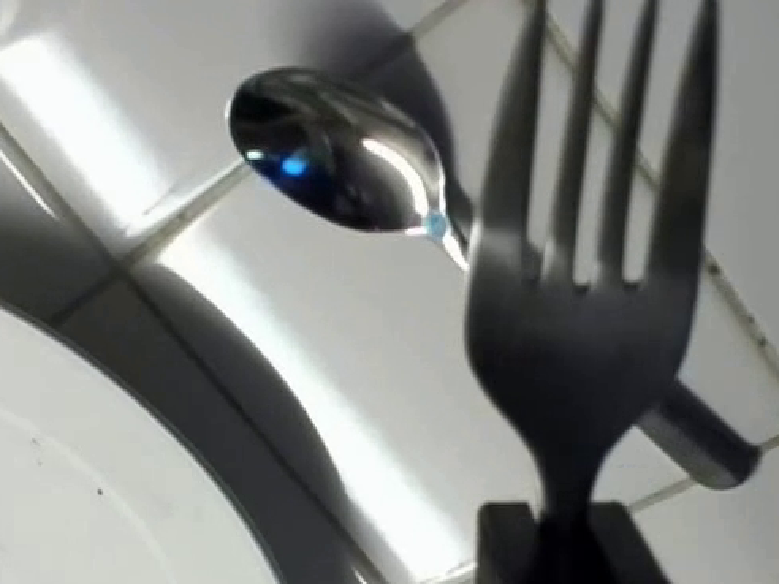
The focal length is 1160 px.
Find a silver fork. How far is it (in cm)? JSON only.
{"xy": [578, 345], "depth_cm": 15.5}
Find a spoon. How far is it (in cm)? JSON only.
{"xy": [333, 143], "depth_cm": 21.7}
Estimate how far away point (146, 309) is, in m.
0.272
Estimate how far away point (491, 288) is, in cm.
15.1
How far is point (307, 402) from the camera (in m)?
0.273
